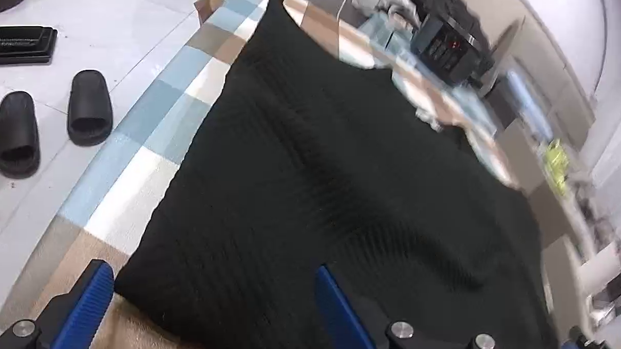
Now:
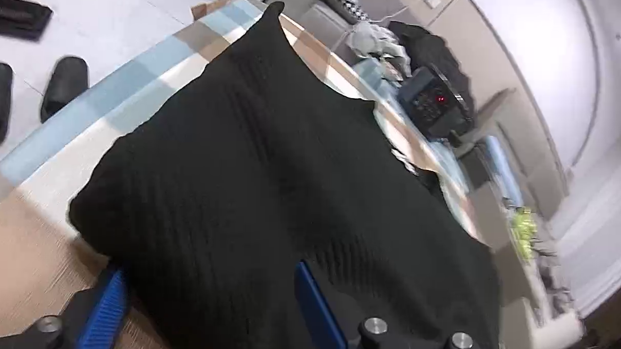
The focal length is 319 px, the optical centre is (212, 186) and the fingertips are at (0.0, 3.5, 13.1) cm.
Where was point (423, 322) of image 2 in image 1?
[464, 278]
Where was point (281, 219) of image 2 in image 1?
[321, 215]
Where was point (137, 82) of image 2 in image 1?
[166, 102]
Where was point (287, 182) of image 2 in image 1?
[322, 176]
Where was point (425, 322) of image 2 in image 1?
[466, 278]
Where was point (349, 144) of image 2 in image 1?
[373, 122]
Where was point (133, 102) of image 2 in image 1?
[167, 123]
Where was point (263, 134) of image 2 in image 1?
[293, 139]
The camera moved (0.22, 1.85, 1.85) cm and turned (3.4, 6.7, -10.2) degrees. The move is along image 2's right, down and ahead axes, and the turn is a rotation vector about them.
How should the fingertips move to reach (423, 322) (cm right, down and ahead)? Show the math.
Same point in image 1: (464, 278)
Lens distortion: too large to triangulate
Depth: about 19.0 cm
Right of the camera: about 16.4 cm
Down from the camera: about 10.6 cm
Offset = (right, down, depth) - fingertips = (16.4, 10.6, 19.0) - (0.0, 3.5, 13.1) = (16.4, 7.1, 5.9) cm
Between the fingers? no
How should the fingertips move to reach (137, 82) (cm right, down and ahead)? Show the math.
Same point in image 1: (166, 102)
Lens distortion: too large to triangulate
Depth: about 23.1 cm
Right of the camera: about -5.7 cm
Down from the camera: about -8.0 cm
Offset = (right, down, depth) - fingertips = (-5.7, -8.0, 23.1) - (0.0, 3.5, 13.1) = (-5.7, -11.5, 10.0) cm
Between the fingers? no
